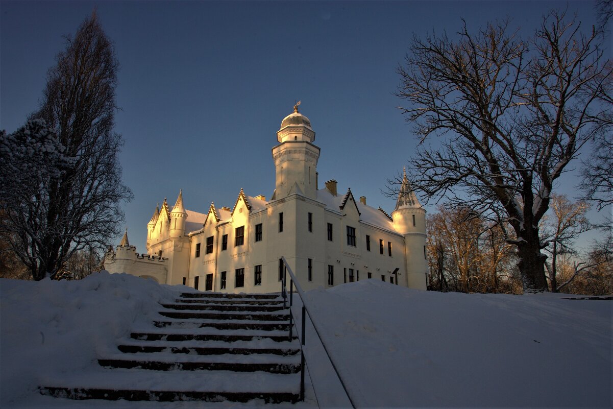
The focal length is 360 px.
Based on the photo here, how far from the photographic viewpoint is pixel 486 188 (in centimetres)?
1355

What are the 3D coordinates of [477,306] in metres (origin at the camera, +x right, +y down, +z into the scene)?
(4.28, 2.55, 9.03)

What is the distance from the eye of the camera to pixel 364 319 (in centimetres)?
757

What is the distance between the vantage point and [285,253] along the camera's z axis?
2552cm

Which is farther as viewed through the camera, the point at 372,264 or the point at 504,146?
the point at 372,264

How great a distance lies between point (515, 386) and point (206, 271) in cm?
3085

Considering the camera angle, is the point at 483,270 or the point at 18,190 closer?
the point at 18,190

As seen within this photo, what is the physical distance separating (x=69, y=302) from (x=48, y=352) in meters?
1.36

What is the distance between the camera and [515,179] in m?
13.0

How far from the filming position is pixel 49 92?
51.8 ft

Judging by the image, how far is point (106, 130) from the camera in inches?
662

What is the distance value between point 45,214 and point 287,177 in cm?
1622

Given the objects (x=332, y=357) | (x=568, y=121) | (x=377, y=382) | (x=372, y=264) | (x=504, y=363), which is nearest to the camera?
(x=332, y=357)

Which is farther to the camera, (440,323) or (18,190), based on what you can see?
(18,190)

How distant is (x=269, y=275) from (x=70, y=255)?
13.6 metres

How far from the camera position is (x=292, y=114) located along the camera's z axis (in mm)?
29375

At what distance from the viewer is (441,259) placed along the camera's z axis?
143 ft

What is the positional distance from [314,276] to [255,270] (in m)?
4.94

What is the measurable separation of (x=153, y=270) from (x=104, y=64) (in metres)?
23.6

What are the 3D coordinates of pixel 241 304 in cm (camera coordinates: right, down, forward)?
(-146, 225, 811)

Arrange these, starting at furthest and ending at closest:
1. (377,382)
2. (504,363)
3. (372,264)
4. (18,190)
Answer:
(372,264)
(18,190)
(504,363)
(377,382)

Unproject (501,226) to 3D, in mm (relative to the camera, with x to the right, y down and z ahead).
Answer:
(7726, 870, 14305)

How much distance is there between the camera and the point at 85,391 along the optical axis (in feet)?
14.6
